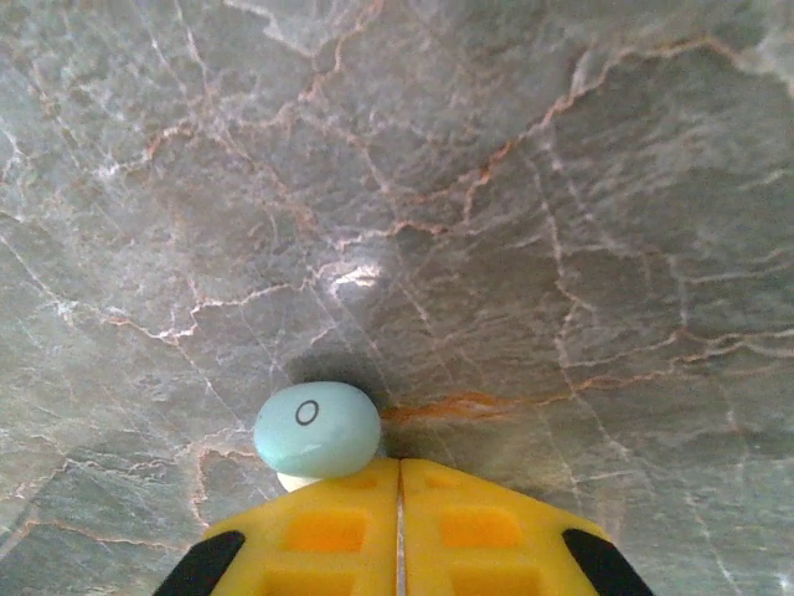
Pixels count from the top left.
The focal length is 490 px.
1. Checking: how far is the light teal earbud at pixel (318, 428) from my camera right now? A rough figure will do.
Maybe 0.08 m.
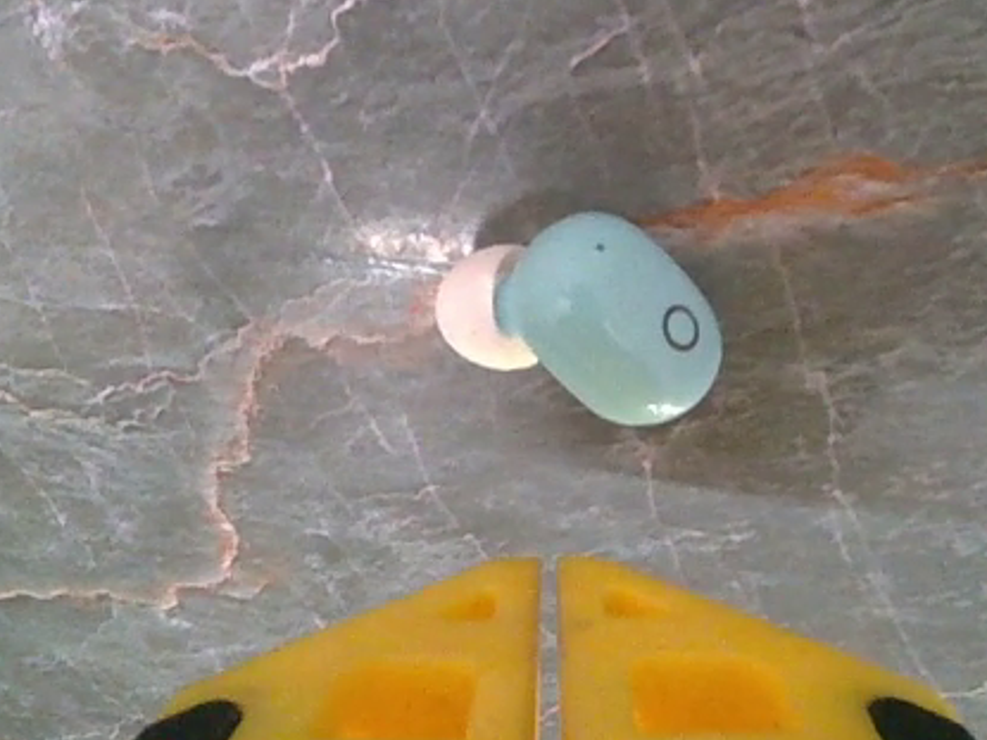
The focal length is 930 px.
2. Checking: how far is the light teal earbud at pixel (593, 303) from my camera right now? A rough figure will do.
Maybe 0.08 m.
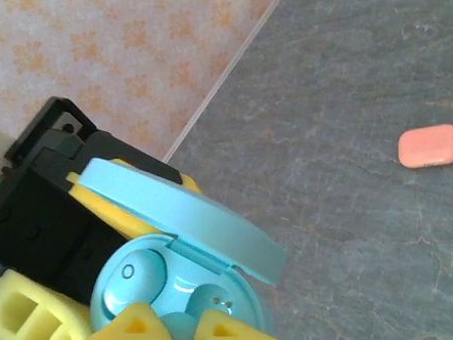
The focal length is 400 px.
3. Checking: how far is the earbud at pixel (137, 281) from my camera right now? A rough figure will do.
Maybe 0.11 m.
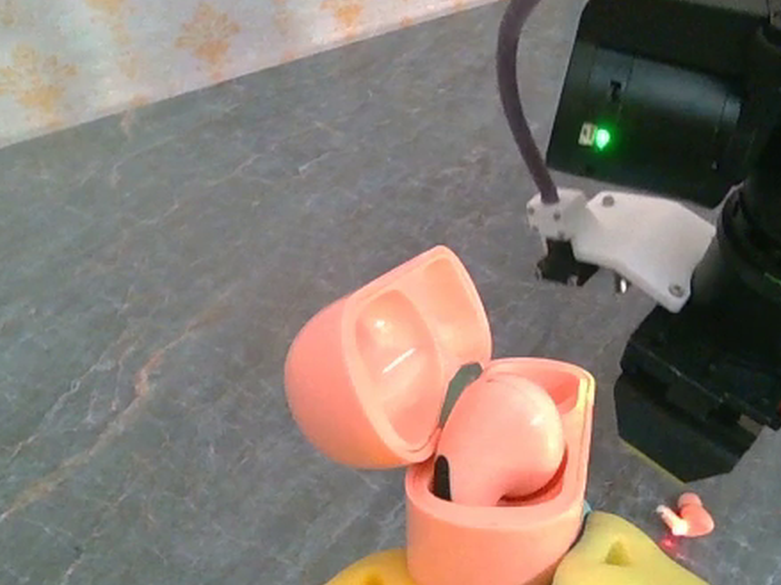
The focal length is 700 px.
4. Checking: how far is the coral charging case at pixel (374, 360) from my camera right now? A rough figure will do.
Maybe 0.08 m.
